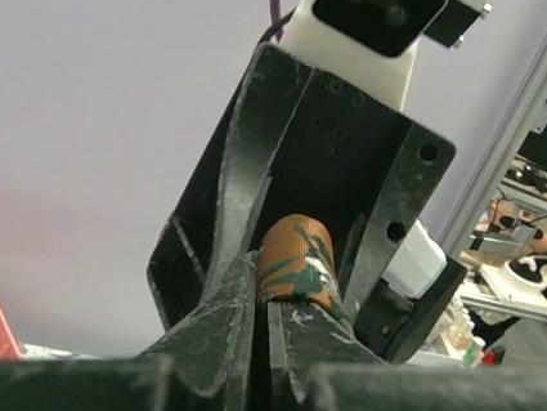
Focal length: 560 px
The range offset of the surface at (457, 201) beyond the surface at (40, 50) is 16.8 cm.
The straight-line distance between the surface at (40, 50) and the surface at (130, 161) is 18.6 cm.
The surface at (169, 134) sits 76.9 cm from the camera.
